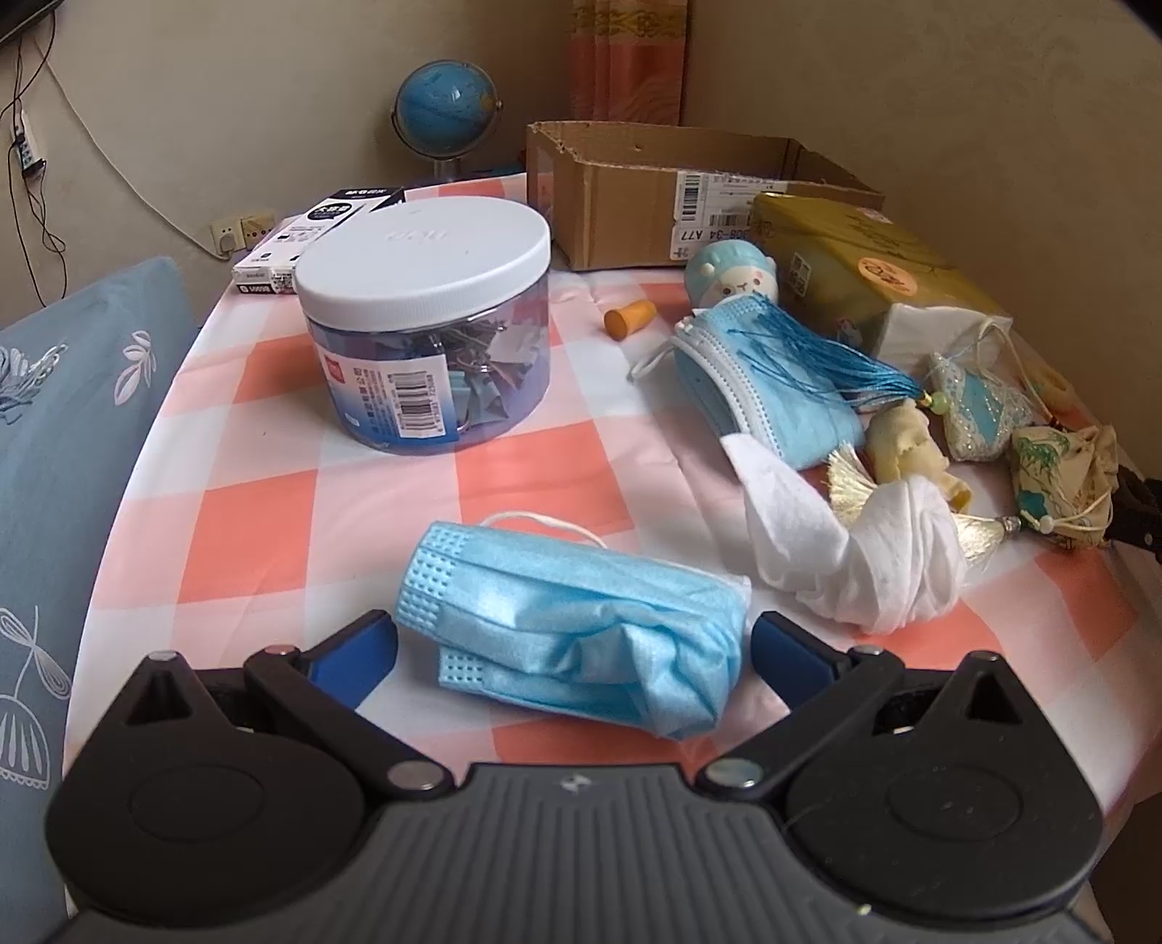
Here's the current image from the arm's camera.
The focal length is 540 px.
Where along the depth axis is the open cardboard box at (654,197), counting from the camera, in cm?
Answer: 27.1
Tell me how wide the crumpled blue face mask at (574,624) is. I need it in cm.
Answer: 4.3
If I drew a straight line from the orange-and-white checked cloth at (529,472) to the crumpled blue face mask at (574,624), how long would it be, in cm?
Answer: 8.6
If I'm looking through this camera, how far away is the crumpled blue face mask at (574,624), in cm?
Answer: 12.2
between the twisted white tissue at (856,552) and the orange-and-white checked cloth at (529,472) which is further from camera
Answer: orange-and-white checked cloth
